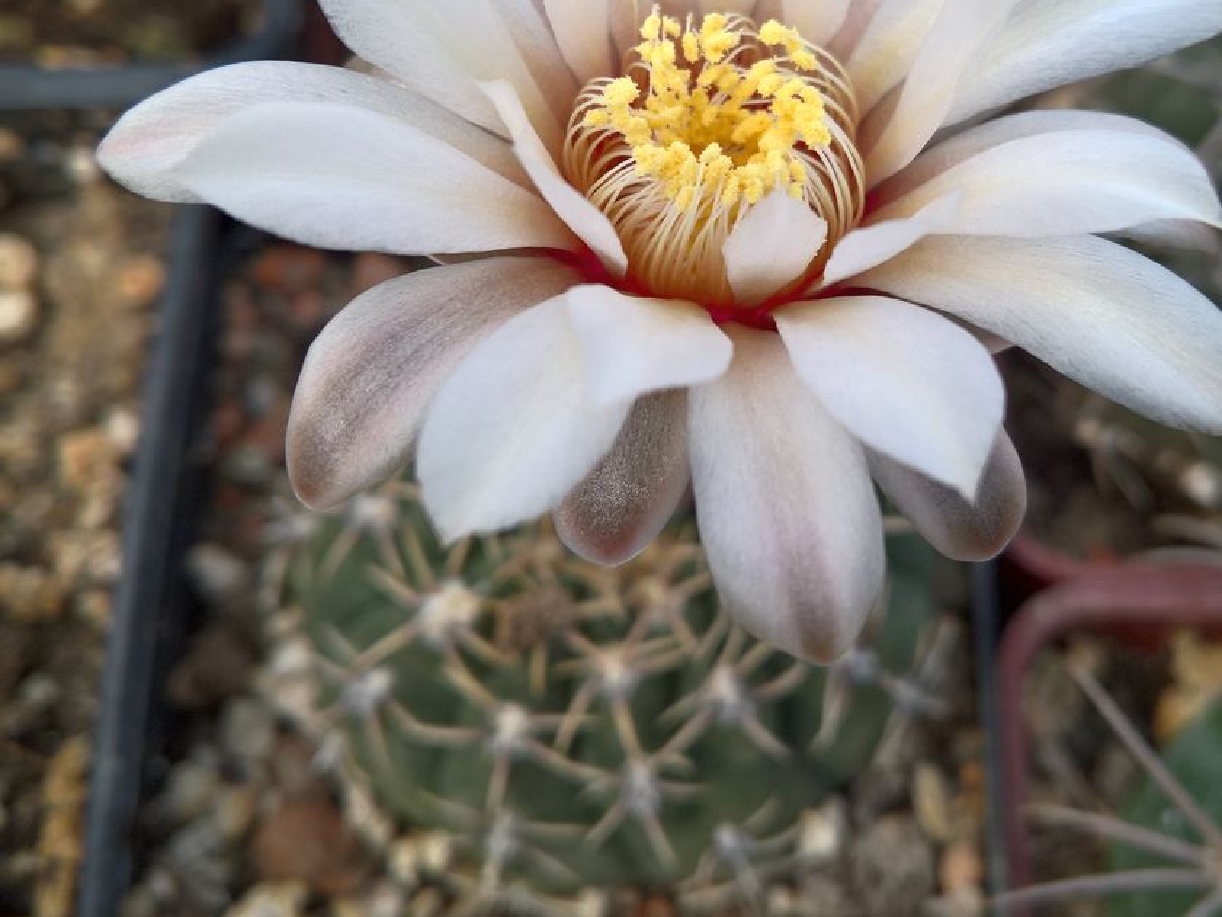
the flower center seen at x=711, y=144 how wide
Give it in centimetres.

Close to 2 cm.

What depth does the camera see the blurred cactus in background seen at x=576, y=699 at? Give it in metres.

About 0.14 m from the camera.

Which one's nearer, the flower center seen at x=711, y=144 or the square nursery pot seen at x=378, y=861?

The flower center sits closer.

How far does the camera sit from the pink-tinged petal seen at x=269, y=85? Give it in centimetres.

Around 10 cm.

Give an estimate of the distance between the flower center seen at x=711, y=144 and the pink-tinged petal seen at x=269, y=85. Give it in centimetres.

The distance is about 3 cm.

